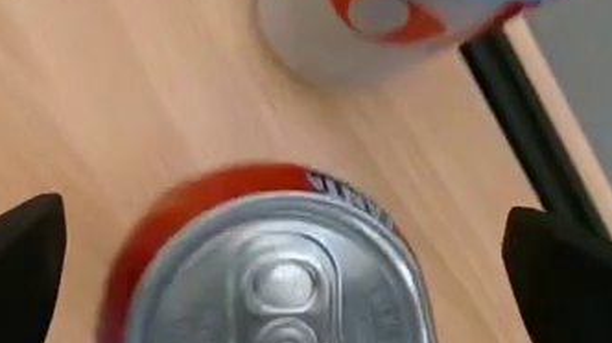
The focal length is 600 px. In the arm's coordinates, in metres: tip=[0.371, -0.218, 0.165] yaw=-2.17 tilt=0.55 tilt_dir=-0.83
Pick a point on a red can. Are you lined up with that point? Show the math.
Red can: at (268, 332)
Where the gripper would land: (287, 235)
Error right in the picture: about -0.004 m
Error up in the picture: about -0.019 m
Picture right, in the arm's axes = (cos(yaw), sin(yaw)) = (cos(-2.17), sin(-2.17)) = (-0.564, -0.826)
Picture up, in the arm's axes = (-sin(yaw), cos(yaw)) = (0.826, -0.564)
Move = error right * picture right + error up * picture up = -0.004 * (-0.564, -0.826) + (-0.019) * (0.826, -0.564) = (-0.013, 0.014) m
Target = tip + move = (0.371, -0.218) + (-0.013, 0.014) = (0.358, -0.204) m
Distance to move = sqrt((-0.013)^2 + 0.014^2) = 0.019 m
Lined up (within 0.02 m)? 0.019 < 0.02, so yes
